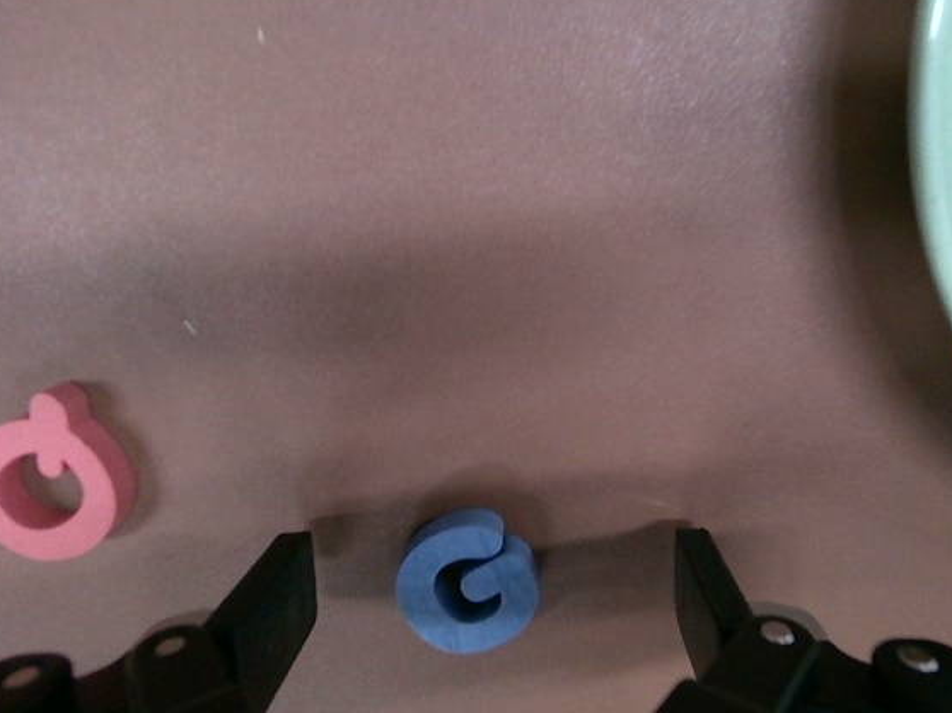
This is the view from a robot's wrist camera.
<question>Would cropping away the left half of this picture keep the pink letter @ [55, 473] in view?</question>
<answer>no</answer>
<question>Suppose the pink letter @ [55, 473] and the dark blue letter @ [466, 580] switched positions. On which side of the pink letter @ [55, 473] would the dark blue letter @ [466, 580] then be, left or right?</question>
<answer>left</answer>
